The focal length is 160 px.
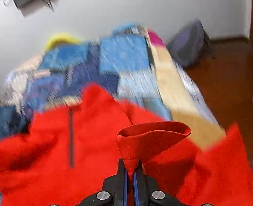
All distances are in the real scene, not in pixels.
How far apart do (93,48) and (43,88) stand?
10.32 inches

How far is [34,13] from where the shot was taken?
1.030 m

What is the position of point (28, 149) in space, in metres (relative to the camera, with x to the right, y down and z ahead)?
(-0.225, 0.098, 0.301)

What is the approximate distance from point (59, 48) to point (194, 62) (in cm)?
108.3

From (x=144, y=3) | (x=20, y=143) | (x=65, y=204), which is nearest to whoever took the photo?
(x=65, y=204)

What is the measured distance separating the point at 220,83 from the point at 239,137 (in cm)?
109.4

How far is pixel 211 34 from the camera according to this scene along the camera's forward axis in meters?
1.494

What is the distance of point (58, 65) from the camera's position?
2.091ft

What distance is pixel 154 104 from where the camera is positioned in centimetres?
39.1

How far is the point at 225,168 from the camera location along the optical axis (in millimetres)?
178

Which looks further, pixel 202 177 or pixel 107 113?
pixel 107 113

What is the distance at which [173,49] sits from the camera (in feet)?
4.176

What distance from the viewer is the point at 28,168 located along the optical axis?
0.978 feet

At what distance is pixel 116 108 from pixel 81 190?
0.164 m

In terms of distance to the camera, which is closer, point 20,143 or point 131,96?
point 20,143

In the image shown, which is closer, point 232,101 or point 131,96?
point 131,96

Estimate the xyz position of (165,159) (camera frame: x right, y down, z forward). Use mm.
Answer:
(59, 83, 221)

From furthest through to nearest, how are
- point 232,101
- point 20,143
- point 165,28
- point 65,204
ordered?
1. point 165,28
2. point 232,101
3. point 20,143
4. point 65,204

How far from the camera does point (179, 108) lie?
42.5 cm

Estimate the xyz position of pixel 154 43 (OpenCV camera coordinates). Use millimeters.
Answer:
(118, -262, 659)

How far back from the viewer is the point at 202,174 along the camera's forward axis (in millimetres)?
180

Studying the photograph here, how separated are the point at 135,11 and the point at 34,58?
0.963 m

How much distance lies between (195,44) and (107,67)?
94.8 centimetres
